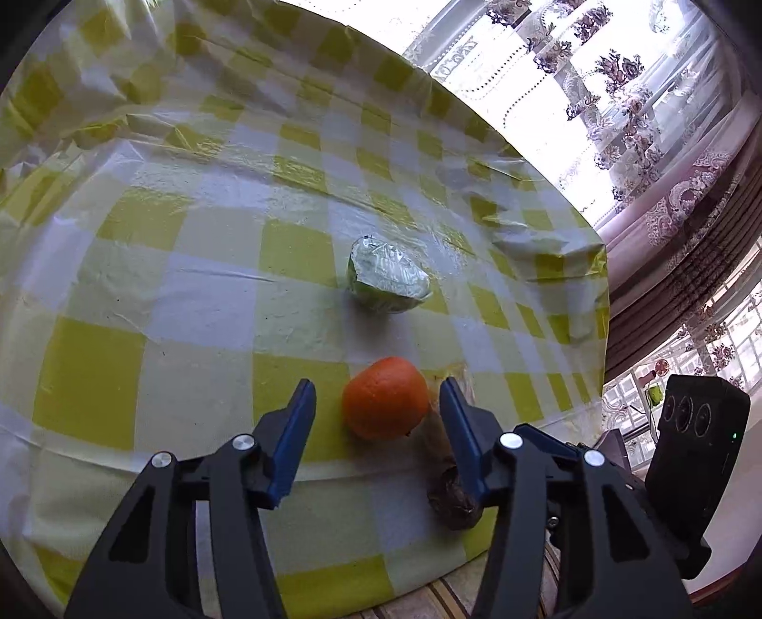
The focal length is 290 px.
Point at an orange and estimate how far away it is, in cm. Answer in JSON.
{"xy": [385, 400], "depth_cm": 12.4}
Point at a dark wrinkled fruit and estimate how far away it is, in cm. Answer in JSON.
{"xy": [451, 504], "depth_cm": 12.4}
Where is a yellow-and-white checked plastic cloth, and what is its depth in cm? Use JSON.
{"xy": [196, 160], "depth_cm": 18.7}
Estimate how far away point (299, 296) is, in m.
0.177
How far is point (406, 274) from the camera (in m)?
0.192
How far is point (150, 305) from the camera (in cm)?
11.6
